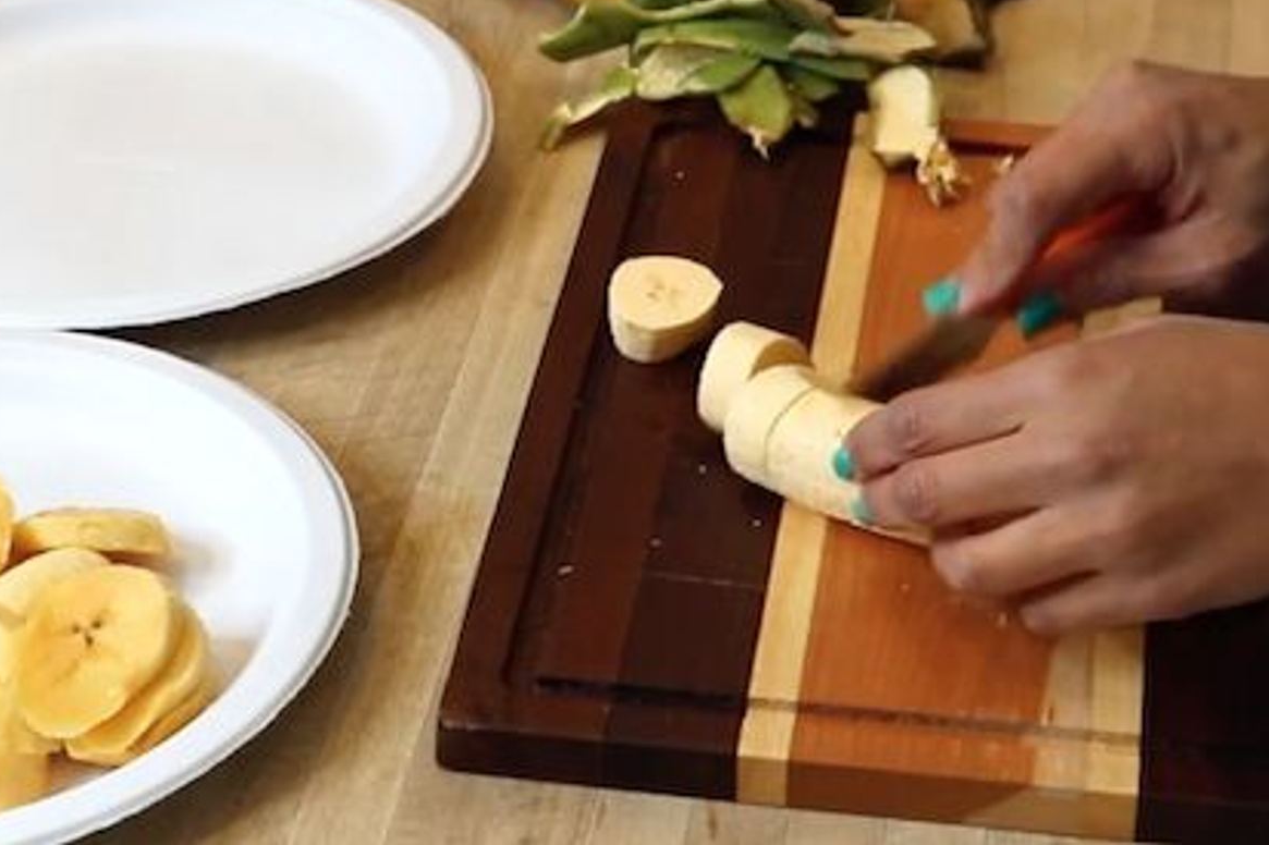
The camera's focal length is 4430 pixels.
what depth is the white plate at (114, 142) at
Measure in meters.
About 1.45 meters.
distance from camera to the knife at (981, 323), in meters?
Around 1.30 meters.
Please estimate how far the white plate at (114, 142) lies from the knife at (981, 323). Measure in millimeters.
Best guess: 311 millimeters.
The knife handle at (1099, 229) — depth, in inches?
Roughly 52 inches from the viewpoint.
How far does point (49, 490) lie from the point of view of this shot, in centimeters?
130 centimeters.
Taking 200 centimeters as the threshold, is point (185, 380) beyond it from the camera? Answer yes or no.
No.
